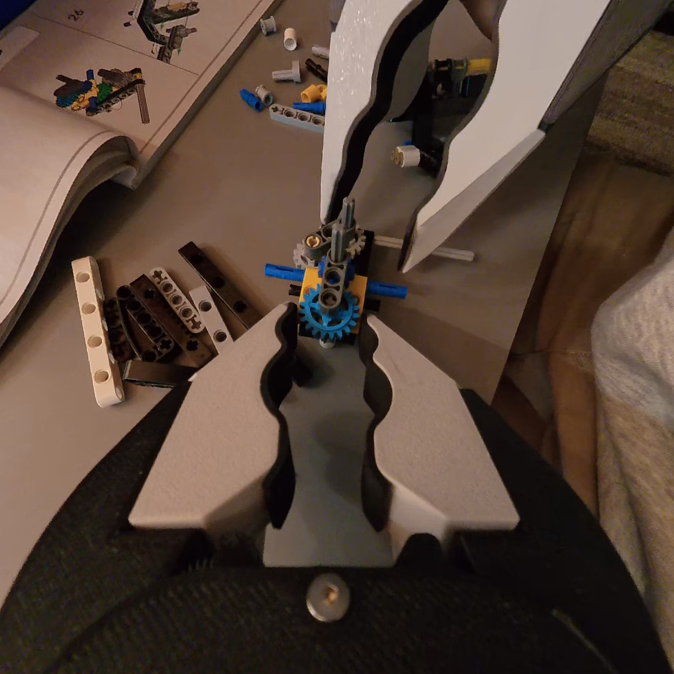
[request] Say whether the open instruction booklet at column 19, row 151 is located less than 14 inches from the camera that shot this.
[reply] yes
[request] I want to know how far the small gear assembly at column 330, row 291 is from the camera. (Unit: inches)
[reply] 4.7
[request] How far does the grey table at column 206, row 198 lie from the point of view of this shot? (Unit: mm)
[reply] 187
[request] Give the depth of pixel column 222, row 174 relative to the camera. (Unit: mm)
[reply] 192
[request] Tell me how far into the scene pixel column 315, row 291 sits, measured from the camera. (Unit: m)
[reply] 0.129
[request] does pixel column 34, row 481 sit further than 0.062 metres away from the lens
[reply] yes
